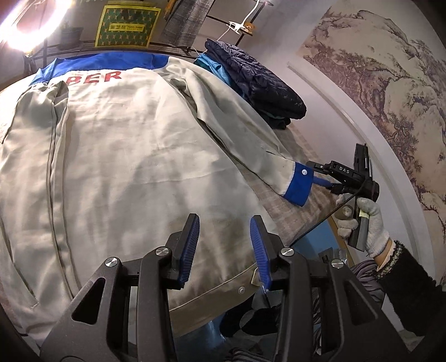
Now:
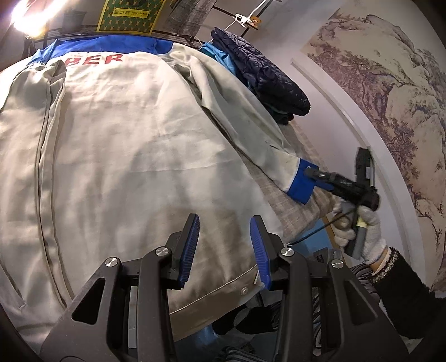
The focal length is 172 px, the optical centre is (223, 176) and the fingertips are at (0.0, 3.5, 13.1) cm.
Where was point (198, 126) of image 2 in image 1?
[194, 139]
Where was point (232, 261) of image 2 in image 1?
[228, 261]
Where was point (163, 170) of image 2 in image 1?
[163, 181]
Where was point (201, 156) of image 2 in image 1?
[197, 166]
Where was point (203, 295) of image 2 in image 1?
[202, 293]
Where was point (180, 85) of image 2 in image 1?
[176, 100]
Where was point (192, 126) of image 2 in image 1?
[189, 139]
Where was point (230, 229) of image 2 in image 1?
[226, 232]
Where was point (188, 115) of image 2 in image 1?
[184, 129]
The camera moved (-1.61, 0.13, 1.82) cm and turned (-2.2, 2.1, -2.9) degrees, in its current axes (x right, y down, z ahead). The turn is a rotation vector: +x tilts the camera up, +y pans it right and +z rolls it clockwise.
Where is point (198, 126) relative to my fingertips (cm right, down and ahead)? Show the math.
Match in image 1: (194, 139)
Lens distortion: small
With the camera's turn undone = (194, 139) rotated by (2.2, -2.1, 2.9) degrees = (189, 130)
Parallax in x = 189 - 198 = -9 px, too small to triangulate
Depth ≈ 25.0 cm
Right of the camera ≈ -3.7 cm
Down from the camera ≈ -7.5 cm
From the fingertips = (right, down, depth) - fingertips = (-3.7, -7.5, 25.0) - (0.0, 3.5, 13.1) = (-3.7, -11.0, 11.9) cm
Between the fingers? no
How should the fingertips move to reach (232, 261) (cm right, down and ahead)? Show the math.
Match in image 1: (228, 261)
Lens distortion: too large to triangulate
Depth ≈ 18.4 cm
Right of the camera ≈ 1.0 cm
Down from the camera ≈ 9.9 cm
From the fingertips = (right, down, depth) - fingertips = (1.0, 9.9, 18.4) - (0.0, 3.5, 13.1) = (1.0, 6.4, 5.3) cm
Between the fingers? no
